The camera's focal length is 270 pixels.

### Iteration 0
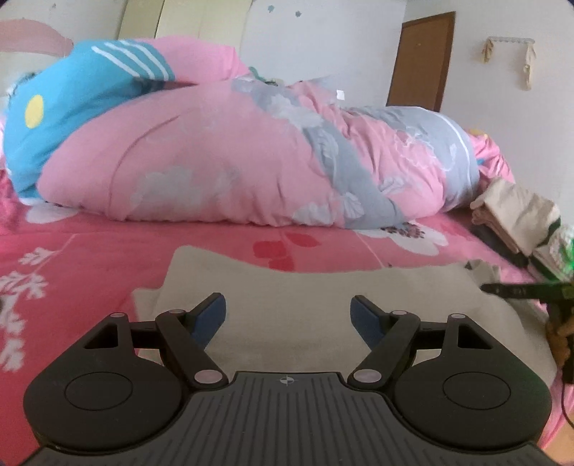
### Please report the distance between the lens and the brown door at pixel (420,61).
Roughly 193.9 centimeters.

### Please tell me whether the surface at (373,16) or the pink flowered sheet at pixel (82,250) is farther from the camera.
I'd go with the surface at (373,16).

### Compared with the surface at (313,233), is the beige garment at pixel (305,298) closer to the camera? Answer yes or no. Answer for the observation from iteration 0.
Yes.


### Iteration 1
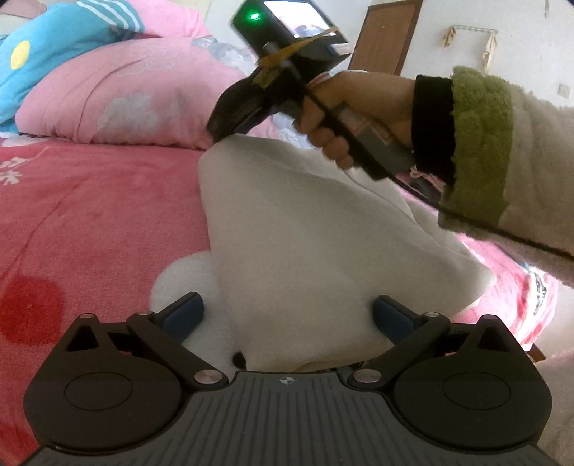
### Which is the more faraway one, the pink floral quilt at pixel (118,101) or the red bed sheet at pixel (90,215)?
My answer is the pink floral quilt.

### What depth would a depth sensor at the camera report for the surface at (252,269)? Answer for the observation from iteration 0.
It's about 22.2 centimeters away.

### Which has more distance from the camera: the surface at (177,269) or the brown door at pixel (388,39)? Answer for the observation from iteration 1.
It's the brown door at pixel (388,39).

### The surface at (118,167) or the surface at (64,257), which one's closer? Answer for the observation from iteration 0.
The surface at (64,257) is closer.

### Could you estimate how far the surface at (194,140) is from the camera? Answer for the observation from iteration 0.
It's 32.9 centimeters away.

